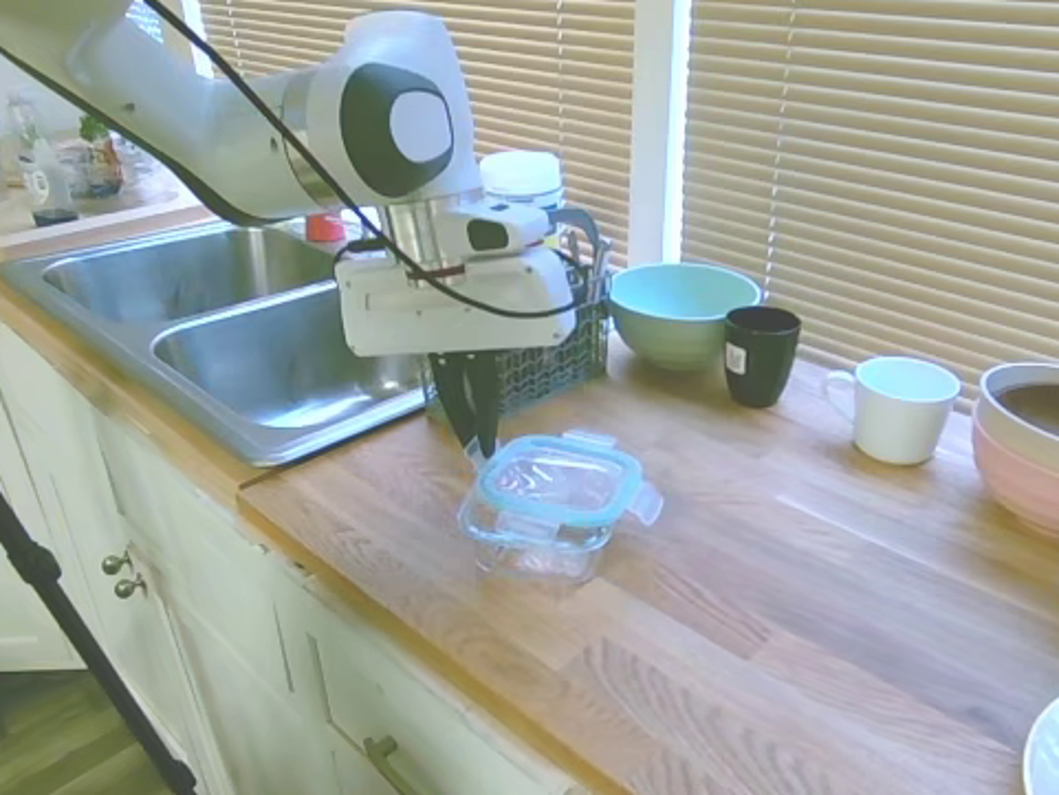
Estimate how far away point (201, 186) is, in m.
0.586
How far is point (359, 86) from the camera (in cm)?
53.4
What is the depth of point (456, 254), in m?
0.649
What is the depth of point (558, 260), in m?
0.678
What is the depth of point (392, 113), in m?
0.545
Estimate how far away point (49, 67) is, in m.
0.447
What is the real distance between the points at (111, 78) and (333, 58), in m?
0.136
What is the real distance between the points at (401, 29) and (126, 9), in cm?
22.1
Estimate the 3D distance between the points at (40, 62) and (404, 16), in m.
0.241
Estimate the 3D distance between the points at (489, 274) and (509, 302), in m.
0.027
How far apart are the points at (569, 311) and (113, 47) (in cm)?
34.4
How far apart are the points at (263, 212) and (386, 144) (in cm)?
11.8
